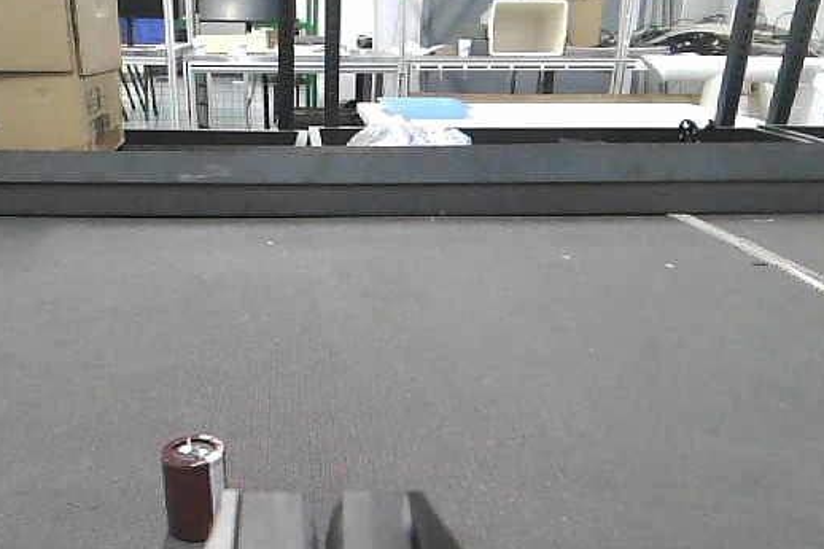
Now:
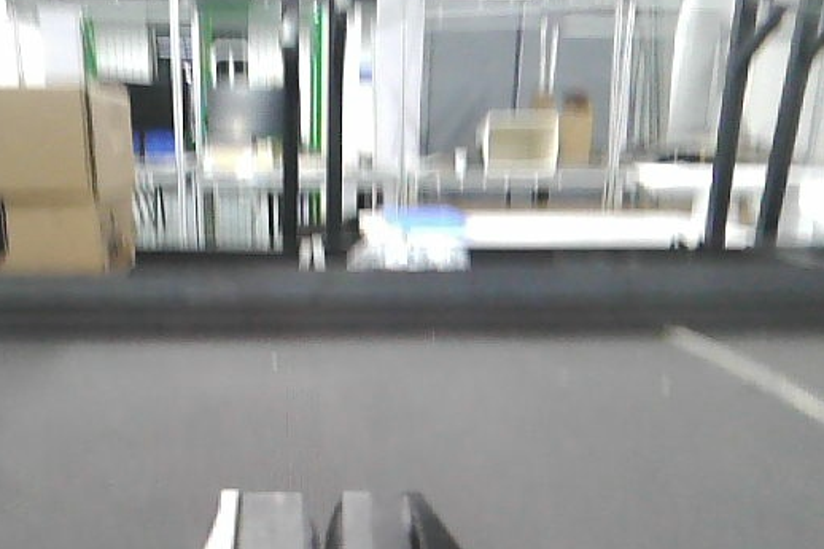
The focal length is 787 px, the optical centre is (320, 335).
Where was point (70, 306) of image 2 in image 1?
[58, 184]
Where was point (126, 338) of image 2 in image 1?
[117, 218]
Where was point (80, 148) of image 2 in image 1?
[61, 11]
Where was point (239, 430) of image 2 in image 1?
[235, 307]
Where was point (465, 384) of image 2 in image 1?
[465, 264]
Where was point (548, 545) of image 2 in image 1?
[547, 414]
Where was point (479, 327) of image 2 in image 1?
[480, 209]
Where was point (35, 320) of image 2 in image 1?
[23, 199]
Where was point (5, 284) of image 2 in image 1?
out of view
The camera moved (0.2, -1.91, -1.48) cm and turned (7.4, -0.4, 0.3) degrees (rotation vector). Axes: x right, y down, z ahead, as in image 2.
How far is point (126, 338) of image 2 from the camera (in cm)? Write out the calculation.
Same point in image 1: (117, 218)
Lens distortion: small
With the camera's turn undone = (117, 218) rotated by (-7.4, 0.4, -0.3) degrees = (125, 322)
Disparity in y = 322 - 338 = -16 px
Pixels from centre = 322 - 335 = -13 px
Depth = (focal length * move down - pixels from centre * move ahead) / disparity = (787 * (-1.91) - (-13) * (-1.48)) / (-16) = (-1503.17 - 19.24) / (-16) = -1522.41 / (-16) = 95.2 cm
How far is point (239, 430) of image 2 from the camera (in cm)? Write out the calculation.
Same point in image 1: (235, 307)
Lens distortion: small
With the camera's turn undone = (235, 307) rotated by (-7.4, 0.4, -0.3) degrees = (240, 409)
Disparity in y = 409 - 430 = -21 px
Pixels from centre = 409 - 335 = 74 px
Depth = (focal length * move down - pixels from centre * move ahead) / disparity = (787 * (-1.91) - 74 * (-1.48)) / (-21) = (-1503.17 - (-109.52)) / (-21) = -1393.65 / (-21) = 66.4 cm
